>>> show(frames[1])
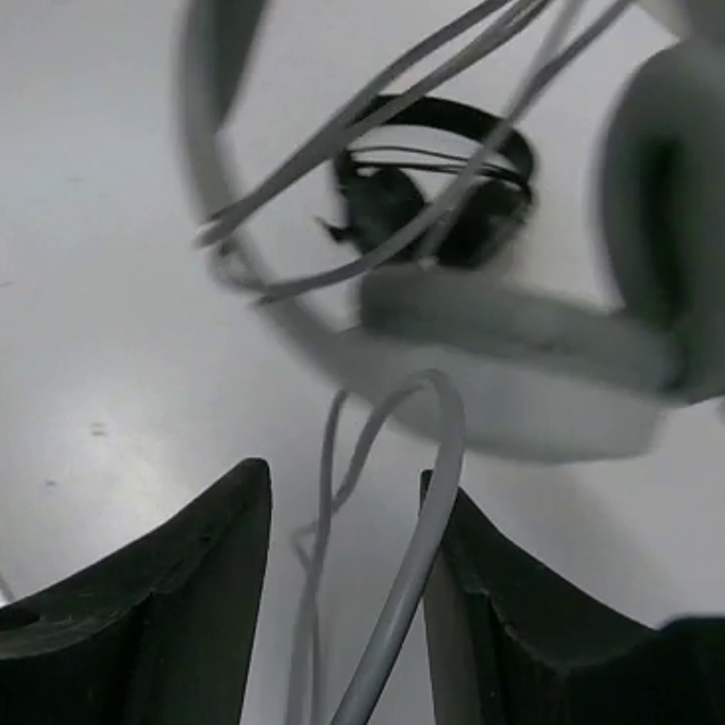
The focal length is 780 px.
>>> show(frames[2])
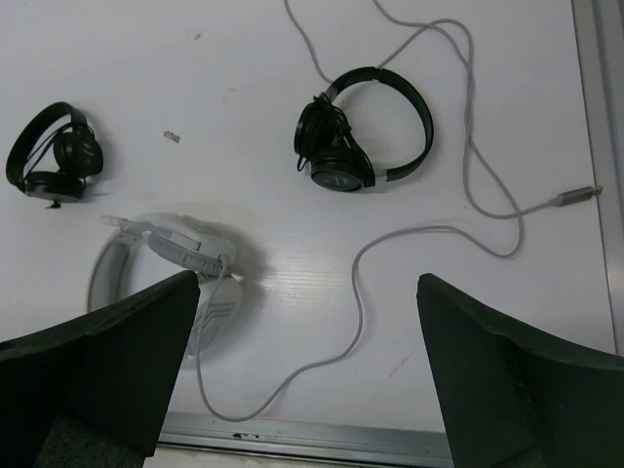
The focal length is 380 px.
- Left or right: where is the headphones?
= left
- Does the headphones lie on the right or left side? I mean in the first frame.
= right
